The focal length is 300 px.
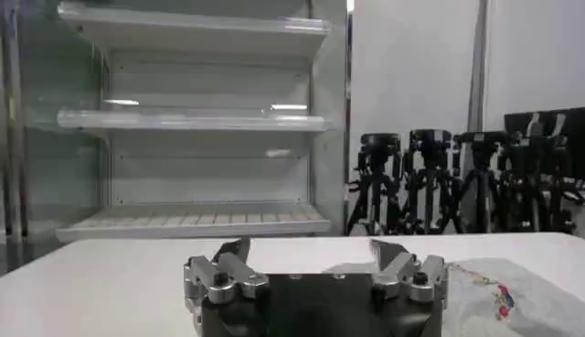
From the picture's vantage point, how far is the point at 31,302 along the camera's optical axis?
40.7 cm

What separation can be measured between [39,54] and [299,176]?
1.037 meters

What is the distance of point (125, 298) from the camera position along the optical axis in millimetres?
421

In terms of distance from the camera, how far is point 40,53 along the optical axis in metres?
0.940

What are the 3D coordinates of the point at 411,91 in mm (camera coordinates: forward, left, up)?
(1774, -698, 479)

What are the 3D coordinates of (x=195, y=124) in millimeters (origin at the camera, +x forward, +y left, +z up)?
(1022, 333, 164)

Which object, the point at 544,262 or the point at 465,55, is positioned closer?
the point at 544,262

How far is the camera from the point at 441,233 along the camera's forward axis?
4.510 feet

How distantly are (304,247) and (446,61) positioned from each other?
168.4 cm

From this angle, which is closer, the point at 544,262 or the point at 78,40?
the point at 544,262

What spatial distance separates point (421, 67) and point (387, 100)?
11.80 inches

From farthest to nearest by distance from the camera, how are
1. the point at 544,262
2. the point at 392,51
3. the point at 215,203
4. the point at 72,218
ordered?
the point at 392,51
the point at 215,203
the point at 72,218
the point at 544,262

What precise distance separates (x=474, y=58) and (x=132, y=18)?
1861 mm

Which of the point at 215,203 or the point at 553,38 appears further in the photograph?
the point at 553,38

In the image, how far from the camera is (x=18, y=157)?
0.844 metres

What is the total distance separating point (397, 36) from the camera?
1736 mm

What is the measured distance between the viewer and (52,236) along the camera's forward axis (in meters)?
0.944

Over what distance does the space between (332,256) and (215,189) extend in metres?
0.909

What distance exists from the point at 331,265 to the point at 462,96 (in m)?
1.729

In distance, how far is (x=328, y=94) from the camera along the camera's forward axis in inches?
45.67

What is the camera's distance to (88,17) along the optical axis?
99.3 cm

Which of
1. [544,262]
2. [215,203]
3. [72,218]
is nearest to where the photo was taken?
[544,262]

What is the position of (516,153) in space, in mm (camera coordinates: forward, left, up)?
(1430, -1069, 91)
